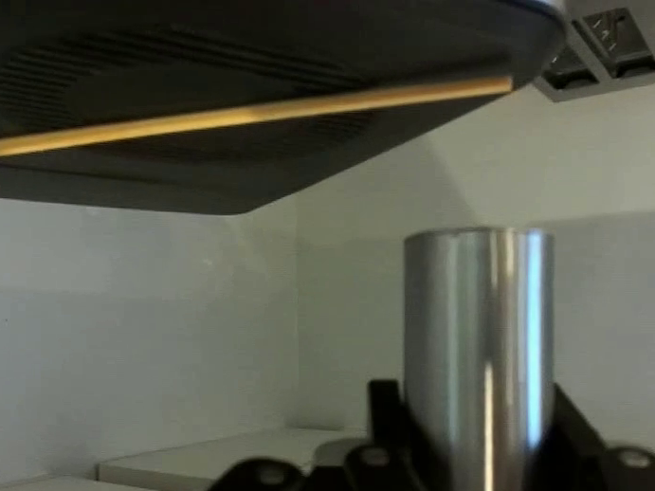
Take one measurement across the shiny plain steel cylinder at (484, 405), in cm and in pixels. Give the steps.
True size: about 2.8 cm
Endpoints: (408, 408), (552, 404)
Size in pixels = sqrt((552 - 408)^2 + (408 - 404)^2) = 144 px
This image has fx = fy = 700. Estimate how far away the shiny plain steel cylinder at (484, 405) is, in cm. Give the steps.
Depth = focal length * true size / size in pixels = 700 * 2.8 / 144 = 13.6 cm
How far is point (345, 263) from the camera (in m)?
0.83
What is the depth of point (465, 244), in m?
0.13
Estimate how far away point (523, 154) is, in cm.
71.1
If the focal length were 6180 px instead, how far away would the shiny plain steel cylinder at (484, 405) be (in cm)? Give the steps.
Depth = focal length * true size / size in pixels = 6180 * 2.8 / 144 = 120.2 cm
